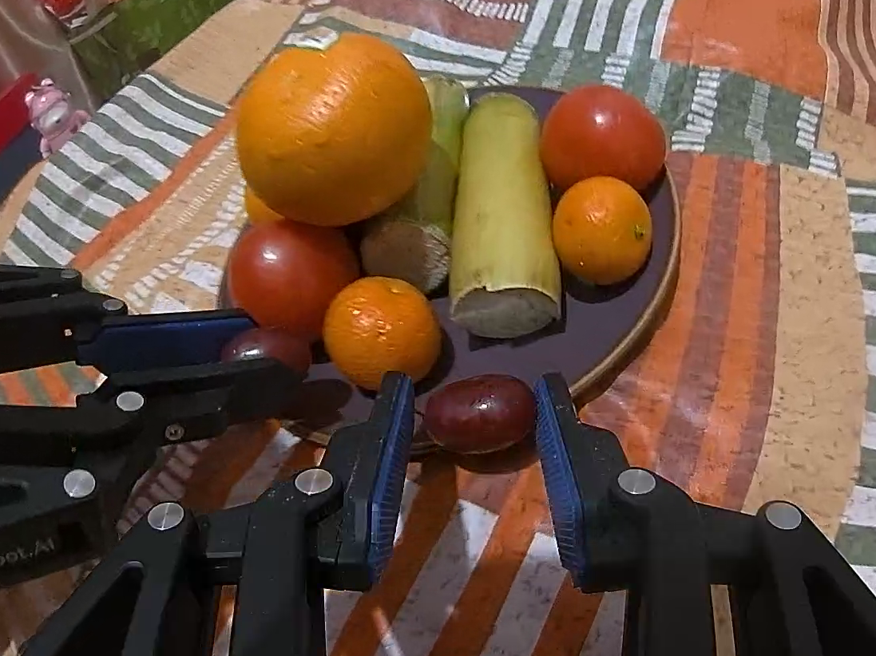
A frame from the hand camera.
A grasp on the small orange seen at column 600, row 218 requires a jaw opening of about 31 mm.
